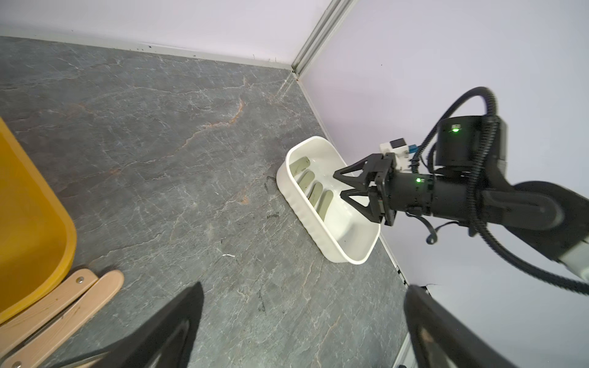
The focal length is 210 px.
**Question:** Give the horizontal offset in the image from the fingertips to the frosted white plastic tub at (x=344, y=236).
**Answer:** 11 cm to the right

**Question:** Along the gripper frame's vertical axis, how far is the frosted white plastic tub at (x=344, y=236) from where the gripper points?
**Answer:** 23 cm down

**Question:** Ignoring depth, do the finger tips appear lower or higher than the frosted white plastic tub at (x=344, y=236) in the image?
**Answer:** lower

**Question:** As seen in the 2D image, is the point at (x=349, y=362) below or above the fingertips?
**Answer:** below

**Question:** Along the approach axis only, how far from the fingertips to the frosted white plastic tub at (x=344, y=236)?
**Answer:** 31 cm

